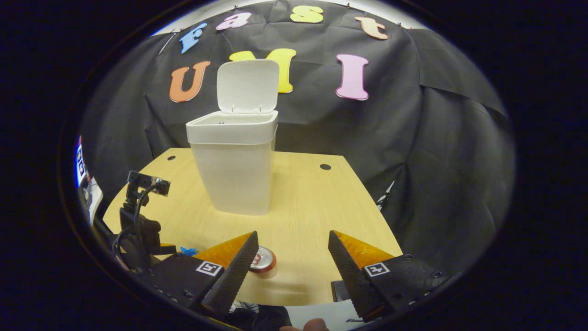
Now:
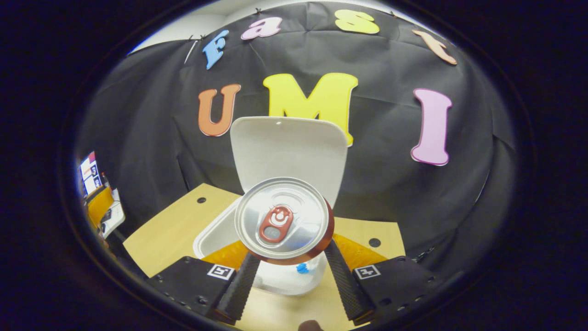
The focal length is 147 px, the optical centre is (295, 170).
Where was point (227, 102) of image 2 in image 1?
[198, 74]
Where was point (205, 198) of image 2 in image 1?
[174, 156]
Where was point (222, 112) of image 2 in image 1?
[193, 82]
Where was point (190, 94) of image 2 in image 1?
[164, 74]
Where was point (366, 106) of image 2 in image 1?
[302, 66]
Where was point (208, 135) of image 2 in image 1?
[178, 102]
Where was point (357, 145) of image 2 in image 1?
[295, 90]
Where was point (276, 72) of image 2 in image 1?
[239, 50]
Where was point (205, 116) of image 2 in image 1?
[176, 87]
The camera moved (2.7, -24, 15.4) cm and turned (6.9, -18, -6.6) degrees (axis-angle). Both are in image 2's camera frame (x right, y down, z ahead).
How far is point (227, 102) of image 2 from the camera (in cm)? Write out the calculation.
In image 1: (198, 74)
Lens distortion: too large to triangulate
Depth ≈ 55.9 cm
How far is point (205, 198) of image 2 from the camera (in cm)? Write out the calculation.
In image 1: (174, 156)
Lens distortion: too large to triangulate
Depth ≈ 66.5 cm
